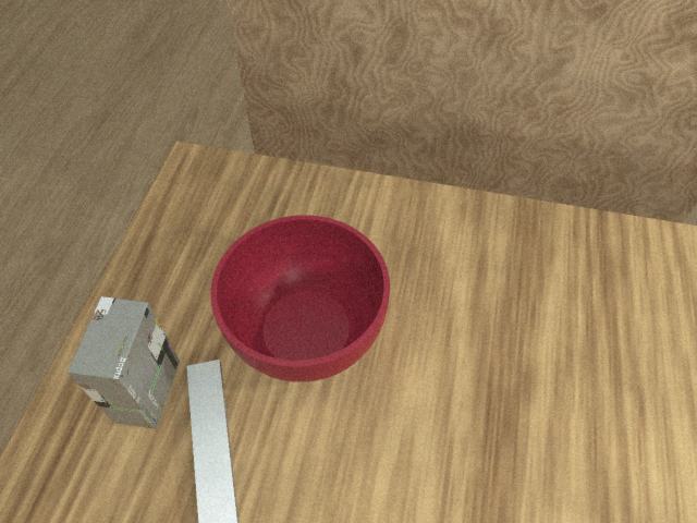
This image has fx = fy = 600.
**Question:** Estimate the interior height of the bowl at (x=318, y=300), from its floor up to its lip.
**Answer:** About 0.07 m

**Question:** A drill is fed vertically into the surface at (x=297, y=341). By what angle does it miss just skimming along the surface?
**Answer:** About 90 deg

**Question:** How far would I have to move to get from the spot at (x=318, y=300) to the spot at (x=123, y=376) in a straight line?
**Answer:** About 0.18 m

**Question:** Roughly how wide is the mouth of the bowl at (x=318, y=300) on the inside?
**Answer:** About 0.12 m

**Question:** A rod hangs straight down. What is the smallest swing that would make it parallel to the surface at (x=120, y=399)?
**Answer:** About 0 deg

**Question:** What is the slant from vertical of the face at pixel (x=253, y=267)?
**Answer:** About 18 deg

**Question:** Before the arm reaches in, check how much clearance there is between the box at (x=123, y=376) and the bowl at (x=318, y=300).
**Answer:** About 0.04 m

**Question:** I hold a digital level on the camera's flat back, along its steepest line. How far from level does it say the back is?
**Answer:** About 35 deg

